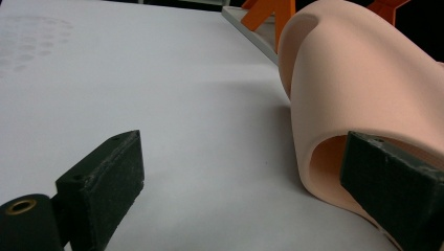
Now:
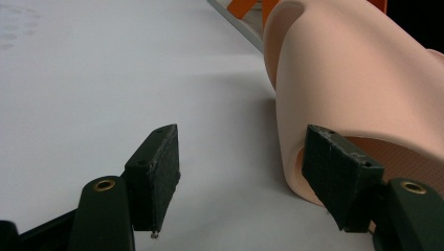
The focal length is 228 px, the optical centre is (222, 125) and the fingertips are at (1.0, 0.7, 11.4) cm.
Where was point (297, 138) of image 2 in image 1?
[312, 137]
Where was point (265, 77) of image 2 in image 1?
[278, 86]
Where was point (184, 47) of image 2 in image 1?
[200, 57]
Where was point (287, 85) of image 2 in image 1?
[301, 90]
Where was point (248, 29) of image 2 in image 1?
[261, 41]
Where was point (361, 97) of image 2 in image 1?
[371, 101]
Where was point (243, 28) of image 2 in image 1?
[256, 40]
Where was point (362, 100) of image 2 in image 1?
[372, 104]
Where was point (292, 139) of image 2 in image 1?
[307, 139]
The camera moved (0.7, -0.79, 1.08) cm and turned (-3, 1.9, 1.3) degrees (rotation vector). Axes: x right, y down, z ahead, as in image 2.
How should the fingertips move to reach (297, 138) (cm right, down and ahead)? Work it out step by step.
Same point in image 1: (312, 137)
Lens distortion: small
With the camera's turn undone = (312, 137) rotated by (3, -1.9, -1.3) degrees = (303, 123)
Parallax in y = 123 - 138 = -15 px
Pixels from centre = 123 - 125 = -2 px
Depth = (focal length * move down - pixels from centre * move ahead) / parallax = (228 * (-0.79) - (-2) * 1.08) / (-15) = (-180.12 - (-2.16)) / (-15) = -177.96 / (-15) = 11.9 cm
Right of the camera = (x - centre x) * depth / focal length = (297 - 222) * 11.9 / 228 = 3.9 cm
Down from the camera = (y - centre y) * depth / focal length = (138 - 125) * 11.9 / 228 = 0.7 cm
Offset = (right, down, depth) - fingertips = (3.9, 0.7, 11.9) - (1.0, 0.7, 11.4) = (2.9, 0.0, 0.5) cm
Would the fingertips close on that exact spot? maybe
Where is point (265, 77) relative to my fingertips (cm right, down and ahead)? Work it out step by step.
Same point in image 1: (278, 86)
Lens distortion: small
With the camera's turn undone = (278, 86) rotated by (3, -1.9, -1.3) degrees = (270, 73)
Parallax in x = 270 - 265 = 5 px, too small to triangulate
Depth ~ 26.2 cm
Right of the camera = (x - centre x) * depth / focal length = (265 - 222) * 26.2 / 228 = 4.9 cm
Down from the camera = (y - centre y) * depth / focal length = (77 - 125) * 26.2 / 228 = -5.5 cm
Offset = (right, down, depth) - fingertips = (4.9, -5.5, 26.2) - (1.0, 0.7, 11.4) = (3.9, -6.2, 14.8) cm
Would the fingertips close on that exact spot? no
